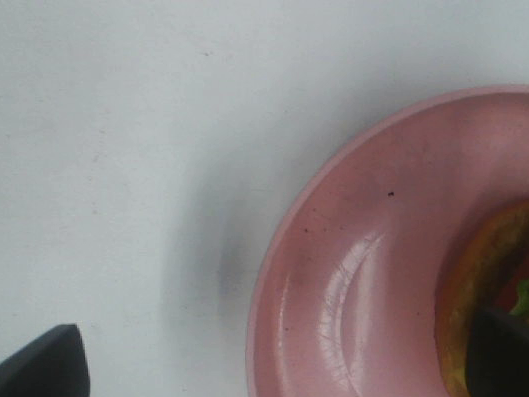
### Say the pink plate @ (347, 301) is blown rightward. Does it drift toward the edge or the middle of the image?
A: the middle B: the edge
B: the edge

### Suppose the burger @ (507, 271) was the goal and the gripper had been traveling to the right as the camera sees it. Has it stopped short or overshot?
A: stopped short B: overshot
A: stopped short

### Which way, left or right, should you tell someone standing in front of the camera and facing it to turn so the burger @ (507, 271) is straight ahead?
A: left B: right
A: left

